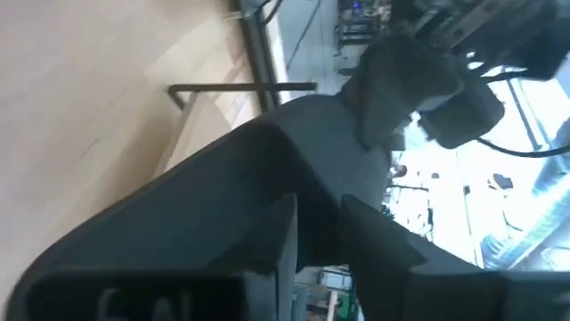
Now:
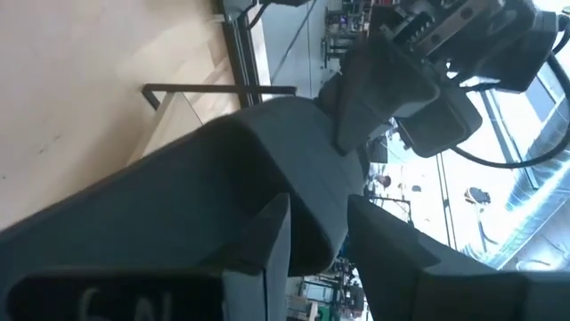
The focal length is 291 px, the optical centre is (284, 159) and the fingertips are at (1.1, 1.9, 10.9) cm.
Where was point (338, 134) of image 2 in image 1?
[363, 130]
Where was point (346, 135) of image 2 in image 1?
[371, 130]
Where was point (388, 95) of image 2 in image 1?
[411, 91]
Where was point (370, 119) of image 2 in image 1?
[393, 115]
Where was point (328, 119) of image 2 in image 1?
[353, 116]
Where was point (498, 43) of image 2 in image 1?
[523, 33]
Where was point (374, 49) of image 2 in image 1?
[395, 46]
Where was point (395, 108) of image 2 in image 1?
[419, 103]
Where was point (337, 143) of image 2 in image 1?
[363, 138]
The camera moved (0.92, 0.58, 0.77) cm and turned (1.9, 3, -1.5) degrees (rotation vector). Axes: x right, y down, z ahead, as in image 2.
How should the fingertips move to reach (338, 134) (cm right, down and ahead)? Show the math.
In image 1: (363, 130)
Lens distortion: small
Corrected for the turn = (363, 130) rotated by (-1.9, -3, 1.5) degrees = (347, 142)
Parallax in x = 347 - 338 = 9 px, too small to triangulate
Estimated depth ≈ 18.5 cm
Right of the camera = (x - centre x) · depth / focal length = (338 - 284) · 18.5 / 291 = 3.4 cm
Down from the camera = (y - centre y) · depth / focal length = (134 - 159) · 18.5 / 291 = -1.6 cm
From the fingertips = (right, down, depth) - fingertips = (3.4, -1.6, 18.5) - (1.1, 1.9, 10.9) = (2.3, -3.5, 7.6) cm
Between the fingers? no
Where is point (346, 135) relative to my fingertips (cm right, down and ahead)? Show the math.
In image 1: (371, 130)
Lens distortion: small
Corrected for the turn = (371, 130) rotated by (-1.9, -3, 1.5) degrees = (355, 142)
Parallax in x = 355 - 346 = 9 px, too small to triangulate
Estimated depth ≈ 18.7 cm
Right of the camera = (x - centre x) · depth / focal length = (346 - 284) · 18.7 / 291 = 4.0 cm
Down from the camera = (y - centre y) · depth / focal length = (135 - 159) · 18.7 / 291 = -1.5 cm
From the fingertips = (right, down, depth) - fingertips = (4.0, -1.5, 18.7) - (1.1, 1.9, 10.9) = (2.9, -3.4, 7.8) cm
Between the fingers? no
